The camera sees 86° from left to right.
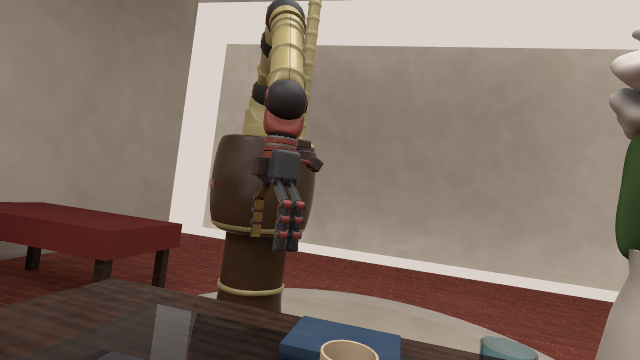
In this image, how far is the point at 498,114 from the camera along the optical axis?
508.9 centimetres

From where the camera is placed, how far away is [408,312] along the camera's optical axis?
2628 millimetres

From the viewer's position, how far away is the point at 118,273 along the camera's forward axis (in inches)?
108.59

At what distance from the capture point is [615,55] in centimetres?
479.4

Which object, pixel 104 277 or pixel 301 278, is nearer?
pixel 104 277

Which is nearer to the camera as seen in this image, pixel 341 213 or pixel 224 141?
pixel 224 141

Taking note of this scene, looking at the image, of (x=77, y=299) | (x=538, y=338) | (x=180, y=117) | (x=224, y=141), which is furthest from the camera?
(x=180, y=117)

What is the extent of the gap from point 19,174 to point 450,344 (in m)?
3.48

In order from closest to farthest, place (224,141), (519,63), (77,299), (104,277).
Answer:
(77,299) < (224,141) < (104,277) < (519,63)

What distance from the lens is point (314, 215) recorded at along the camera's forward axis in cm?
562.3

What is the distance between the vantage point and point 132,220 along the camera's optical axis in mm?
2279

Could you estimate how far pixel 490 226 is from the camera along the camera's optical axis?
501.2 cm

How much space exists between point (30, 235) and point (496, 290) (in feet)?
13.47

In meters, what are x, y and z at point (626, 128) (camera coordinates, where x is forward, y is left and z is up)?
(0.461, -0.409, 0.069)

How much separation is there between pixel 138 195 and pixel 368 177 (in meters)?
3.23

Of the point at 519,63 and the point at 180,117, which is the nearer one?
the point at 180,117

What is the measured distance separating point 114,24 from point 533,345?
15.063 feet

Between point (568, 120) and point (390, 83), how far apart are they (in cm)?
255.9

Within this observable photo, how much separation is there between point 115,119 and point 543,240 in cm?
563.8

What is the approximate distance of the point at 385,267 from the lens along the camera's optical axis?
4.35 m

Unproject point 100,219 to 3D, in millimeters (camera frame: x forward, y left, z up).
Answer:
(2154, 1369, -246)

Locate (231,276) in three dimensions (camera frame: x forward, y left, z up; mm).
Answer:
(1245, 319, -348)

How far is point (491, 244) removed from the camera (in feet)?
16.38
